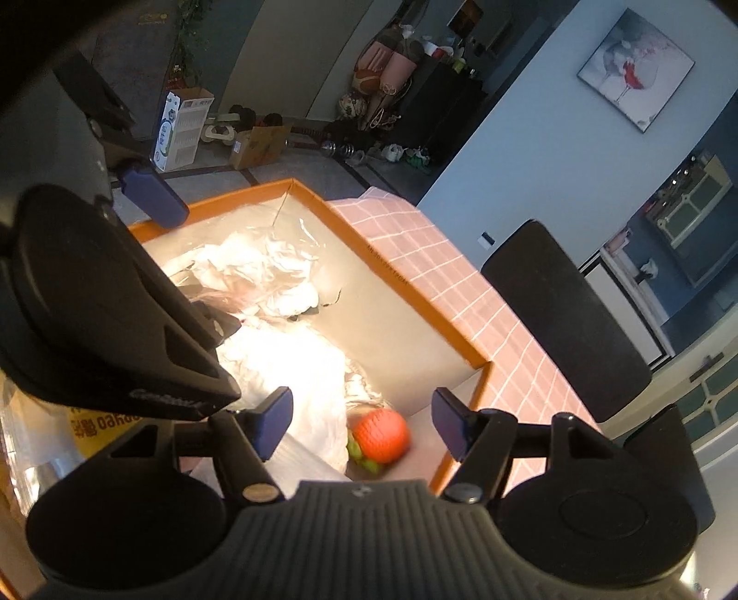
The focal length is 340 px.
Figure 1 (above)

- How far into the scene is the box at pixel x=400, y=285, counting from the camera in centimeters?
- 25.7cm
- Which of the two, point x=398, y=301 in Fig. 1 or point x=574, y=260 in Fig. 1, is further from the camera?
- Point x=574, y=260 in Fig. 1
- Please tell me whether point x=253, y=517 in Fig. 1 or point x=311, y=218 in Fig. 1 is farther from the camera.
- Point x=311, y=218 in Fig. 1
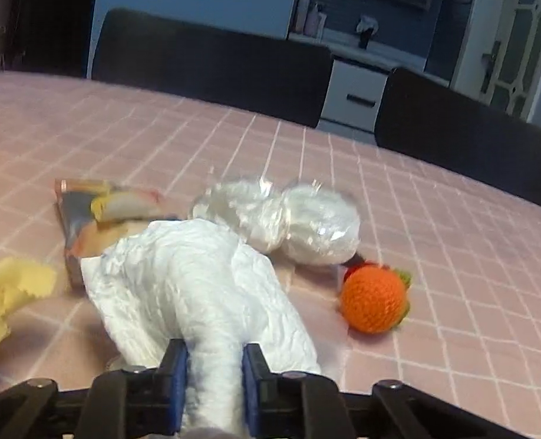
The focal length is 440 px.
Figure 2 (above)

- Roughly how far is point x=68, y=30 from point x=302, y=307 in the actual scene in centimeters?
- 352.4cm
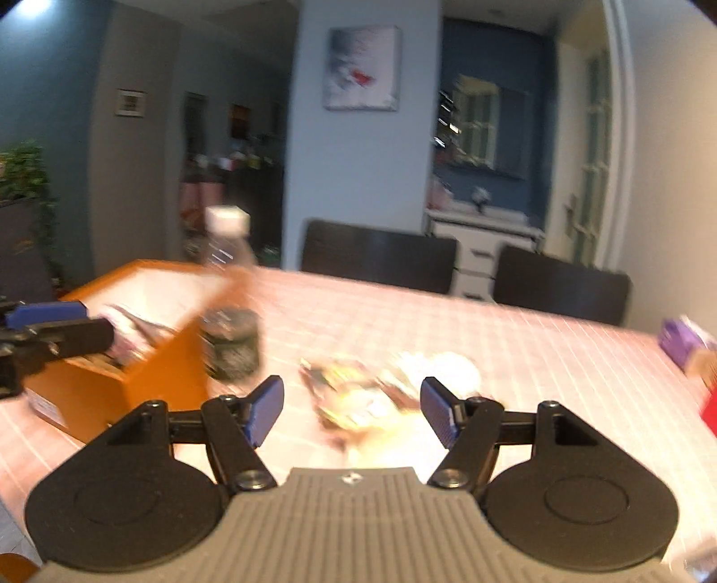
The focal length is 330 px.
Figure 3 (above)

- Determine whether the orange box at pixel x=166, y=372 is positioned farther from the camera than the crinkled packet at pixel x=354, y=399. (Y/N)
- N
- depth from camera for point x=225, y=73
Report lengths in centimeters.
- 263.7cm
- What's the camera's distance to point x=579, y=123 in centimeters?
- 149.4cm
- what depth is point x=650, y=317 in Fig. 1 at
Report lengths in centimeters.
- 141.1cm
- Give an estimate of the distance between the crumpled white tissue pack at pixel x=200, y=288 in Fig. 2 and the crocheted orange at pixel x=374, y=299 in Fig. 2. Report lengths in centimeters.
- 14.8cm
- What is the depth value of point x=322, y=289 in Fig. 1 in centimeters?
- 28.4cm
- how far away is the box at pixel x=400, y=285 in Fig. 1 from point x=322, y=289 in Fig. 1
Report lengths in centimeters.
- 6.7cm
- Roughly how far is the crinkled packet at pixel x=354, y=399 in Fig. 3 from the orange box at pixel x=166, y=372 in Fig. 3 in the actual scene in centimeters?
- 20.5cm
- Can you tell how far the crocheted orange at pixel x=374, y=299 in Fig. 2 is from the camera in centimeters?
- 25.7cm
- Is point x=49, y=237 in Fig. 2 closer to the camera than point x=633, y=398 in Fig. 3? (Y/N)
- Y
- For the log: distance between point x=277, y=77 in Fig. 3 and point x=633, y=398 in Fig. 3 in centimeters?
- 468.0cm
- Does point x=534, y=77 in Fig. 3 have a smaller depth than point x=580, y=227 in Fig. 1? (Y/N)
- N
